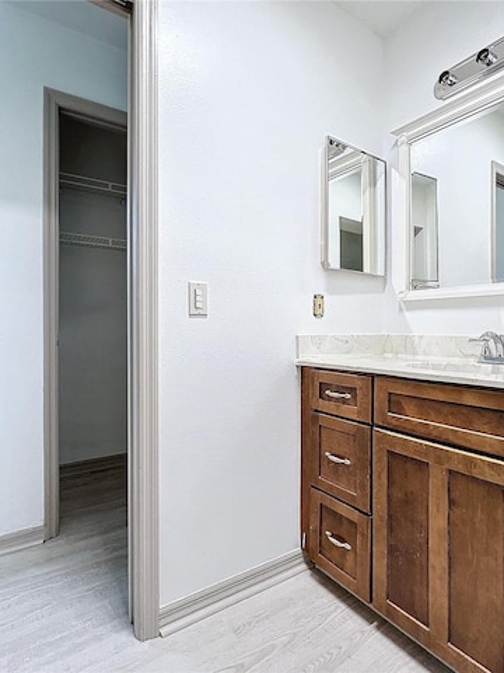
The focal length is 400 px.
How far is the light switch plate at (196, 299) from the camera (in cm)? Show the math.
Opposite edges: (197, 281), (197, 316)
True size ≈ 12.8 cm
Size in pixels = 316 - 281 = 35 px
Distance = focal length * true size / size in pixels = 400 * 12.8 / 35 = 146.3 cm
